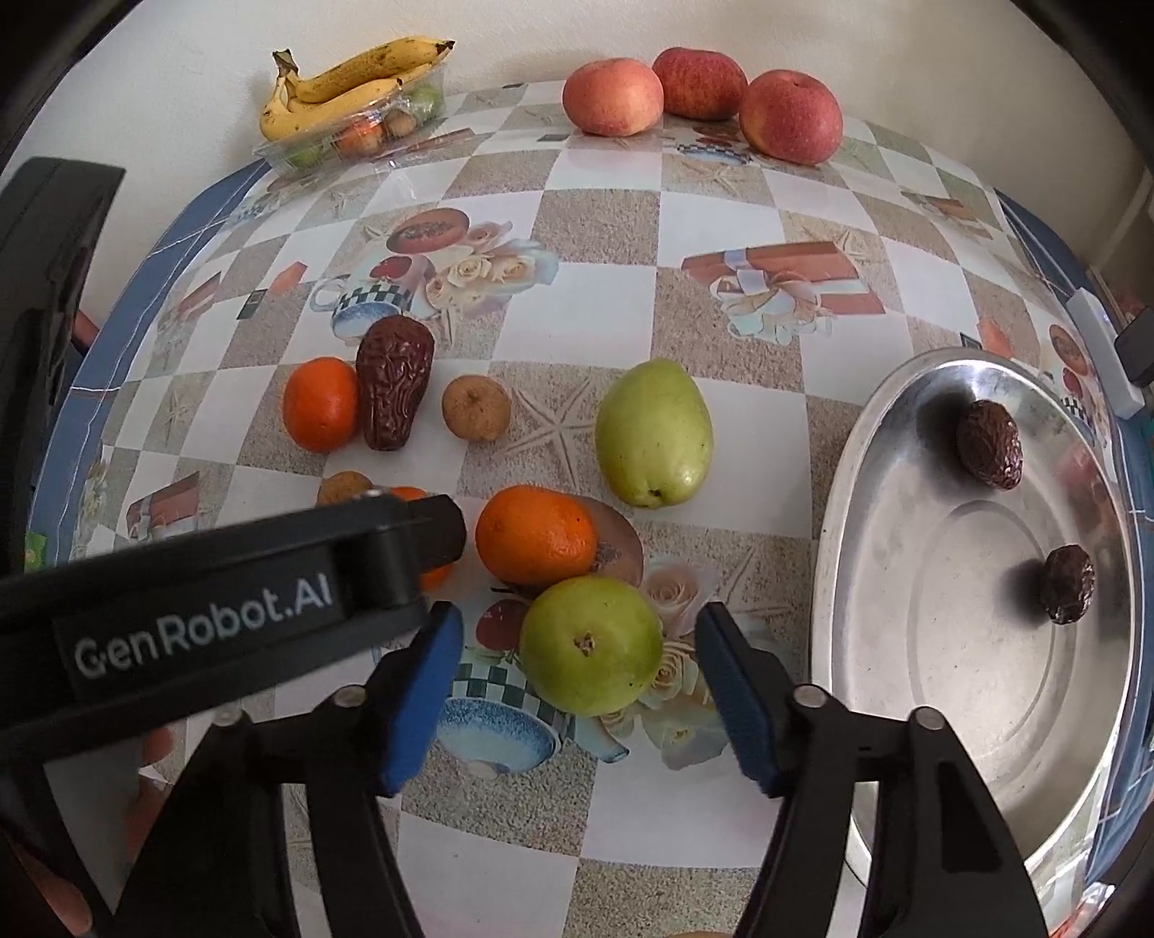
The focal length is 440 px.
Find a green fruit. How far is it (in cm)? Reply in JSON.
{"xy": [591, 633], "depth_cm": 9.6}
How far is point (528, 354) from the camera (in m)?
0.182
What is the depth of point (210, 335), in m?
0.223
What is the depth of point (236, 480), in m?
0.179
